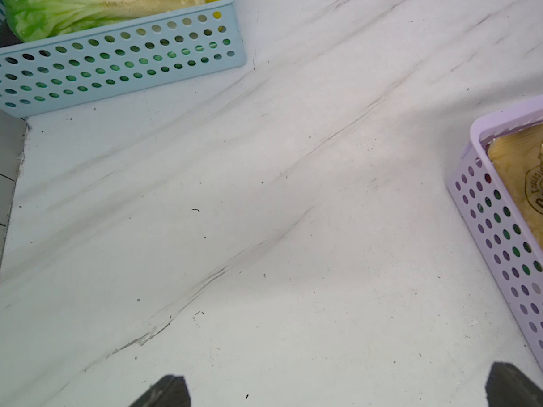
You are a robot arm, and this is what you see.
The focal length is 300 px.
[request] left or right for the lilac basket near (525, 270)
(A) left
(B) right
[reply] B
[request] Forward gap along the approach axis between gripper tips and the lilac basket near (525, 270)?
(A) 13 centimetres
(B) 6 centimetres
[reply] A
